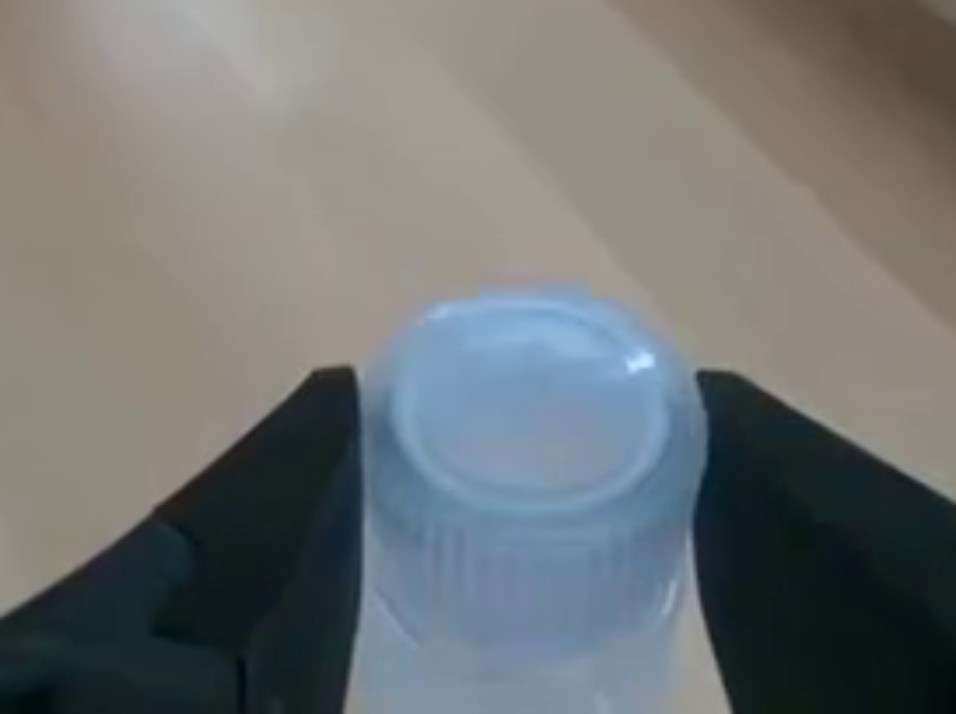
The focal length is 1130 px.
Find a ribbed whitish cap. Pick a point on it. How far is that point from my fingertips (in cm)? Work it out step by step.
Where the fingertips would meet: pixel (521, 436), depth ≈ 10.9 cm
Ribbed whitish cap: pixel (537, 411), depth ≈ 11.0 cm
Ahead = object depth − fingertip depth = 11.0 − 10.9 = 0.1 cm
Right of the fingertips ≈ 0.2 cm
Down from the fingertips ≈ -0.2 cm
Total distance = √(ahead² + right² + down²) = √(0.1² + 0.2² + (-0.2)²) = 0.3 cm
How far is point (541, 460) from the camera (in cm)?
10.7
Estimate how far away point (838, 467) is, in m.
0.09
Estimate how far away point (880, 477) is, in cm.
8.3
